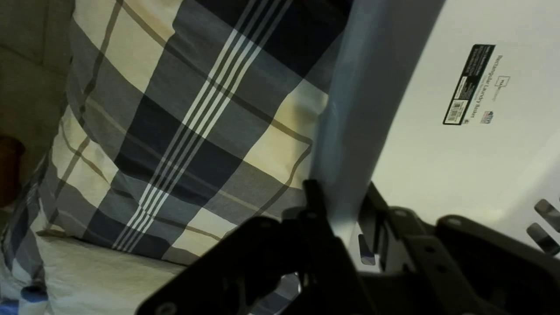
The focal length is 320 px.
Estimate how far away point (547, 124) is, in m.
0.394
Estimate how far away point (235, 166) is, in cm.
46.6
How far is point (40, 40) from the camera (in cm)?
116.4
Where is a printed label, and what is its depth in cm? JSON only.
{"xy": [468, 85], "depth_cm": 37.6}
